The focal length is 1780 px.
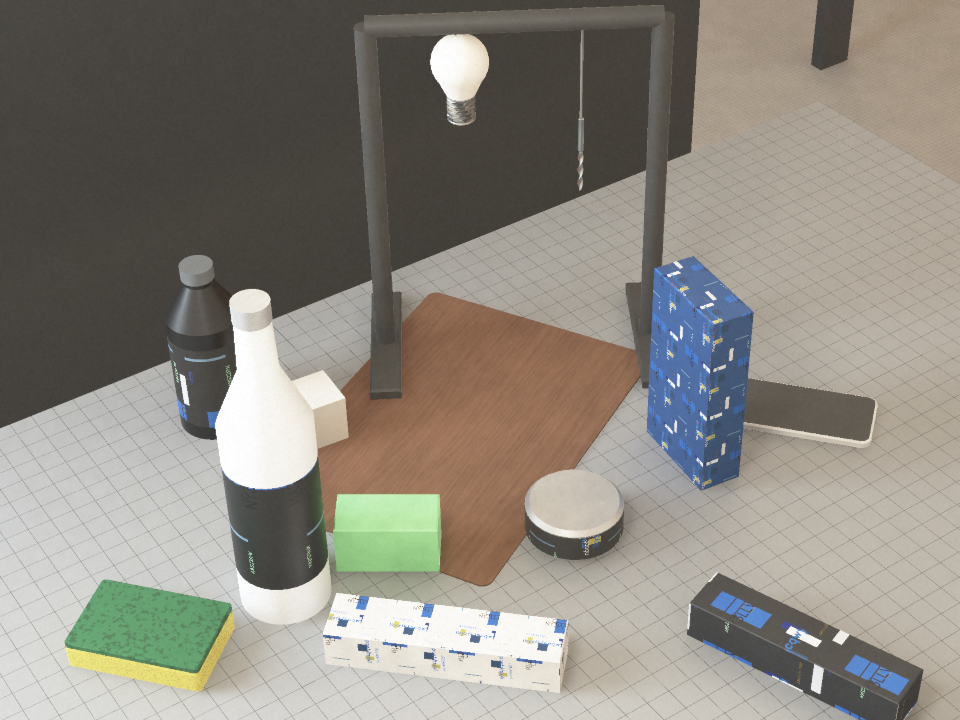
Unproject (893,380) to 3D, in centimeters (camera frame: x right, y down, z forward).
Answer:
(39.3, 1.9, 169.5)

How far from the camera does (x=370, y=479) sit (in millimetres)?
1598

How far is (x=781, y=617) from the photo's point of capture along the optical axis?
4.611 ft

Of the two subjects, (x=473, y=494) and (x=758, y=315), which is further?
(x=758, y=315)

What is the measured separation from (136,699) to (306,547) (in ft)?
0.583

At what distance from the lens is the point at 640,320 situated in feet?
5.694

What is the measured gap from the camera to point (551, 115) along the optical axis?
2.207 metres

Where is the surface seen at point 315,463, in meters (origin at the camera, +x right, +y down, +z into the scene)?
(-0.129, 0.081, 1.393)

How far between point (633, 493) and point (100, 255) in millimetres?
687

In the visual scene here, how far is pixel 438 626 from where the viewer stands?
4.619 feet

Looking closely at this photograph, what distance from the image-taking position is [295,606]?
1.453m

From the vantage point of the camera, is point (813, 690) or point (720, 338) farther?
point (720, 338)

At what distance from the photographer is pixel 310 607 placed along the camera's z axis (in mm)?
1462

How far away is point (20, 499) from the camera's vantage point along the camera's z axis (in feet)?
5.215

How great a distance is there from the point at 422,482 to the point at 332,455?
0.301ft

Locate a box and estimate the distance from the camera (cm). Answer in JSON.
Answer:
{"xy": [803, 651], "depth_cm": 137.7}

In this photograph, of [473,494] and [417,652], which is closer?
[417,652]

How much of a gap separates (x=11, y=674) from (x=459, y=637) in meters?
0.361
